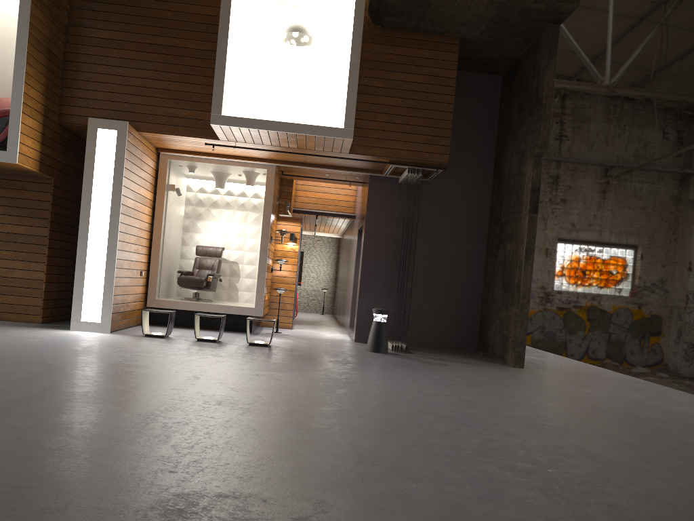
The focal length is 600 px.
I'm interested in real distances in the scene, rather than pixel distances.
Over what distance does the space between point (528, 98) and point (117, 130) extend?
627 cm

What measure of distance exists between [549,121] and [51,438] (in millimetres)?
7879

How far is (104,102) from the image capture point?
916cm

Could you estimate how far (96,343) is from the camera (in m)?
7.50

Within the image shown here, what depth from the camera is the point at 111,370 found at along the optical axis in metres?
5.67

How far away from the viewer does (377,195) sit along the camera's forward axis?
10852 millimetres

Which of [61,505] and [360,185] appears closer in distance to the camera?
[61,505]

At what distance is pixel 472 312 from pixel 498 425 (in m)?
6.32

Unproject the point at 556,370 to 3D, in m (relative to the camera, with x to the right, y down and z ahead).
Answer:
(3.18, 1.22, 9.13)

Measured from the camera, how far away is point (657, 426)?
5353mm

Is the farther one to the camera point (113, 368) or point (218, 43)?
point (218, 43)

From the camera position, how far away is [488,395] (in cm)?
619

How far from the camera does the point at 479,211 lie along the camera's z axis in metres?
11.0

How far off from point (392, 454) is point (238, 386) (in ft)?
7.21

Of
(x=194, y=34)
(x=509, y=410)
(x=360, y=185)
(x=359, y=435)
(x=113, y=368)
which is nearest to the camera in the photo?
(x=359, y=435)

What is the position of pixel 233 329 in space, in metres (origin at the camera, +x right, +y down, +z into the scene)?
(-2.04, 0.70, 10.77)

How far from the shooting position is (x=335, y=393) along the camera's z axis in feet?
18.1

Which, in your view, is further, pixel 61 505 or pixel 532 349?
pixel 532 349

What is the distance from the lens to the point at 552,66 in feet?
28.9

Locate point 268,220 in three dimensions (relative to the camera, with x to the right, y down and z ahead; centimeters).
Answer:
(-138, -123, 1059)

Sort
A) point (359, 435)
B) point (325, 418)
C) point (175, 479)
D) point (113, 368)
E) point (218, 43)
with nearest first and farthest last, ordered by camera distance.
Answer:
point (175, 479) → point (359, 435) → point (325, 418) → point (113, 368) → point (218, 43)

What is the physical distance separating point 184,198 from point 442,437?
9.19 m

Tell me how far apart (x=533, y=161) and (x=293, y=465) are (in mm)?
7108
